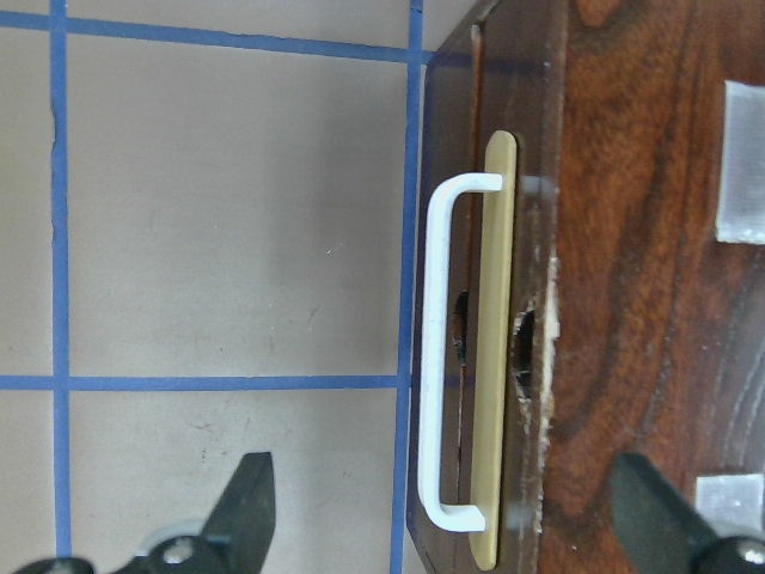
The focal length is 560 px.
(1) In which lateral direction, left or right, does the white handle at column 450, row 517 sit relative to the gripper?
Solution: Right, as far as I can tell.
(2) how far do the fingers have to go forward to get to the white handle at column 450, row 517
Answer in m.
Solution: Approx. 0.083 meters.
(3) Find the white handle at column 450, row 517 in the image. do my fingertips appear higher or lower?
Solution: The fingertips are higher in the image.
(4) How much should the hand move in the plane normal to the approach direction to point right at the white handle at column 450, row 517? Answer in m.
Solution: You'd move 0.013 meters to the right and 0.087 meters down.
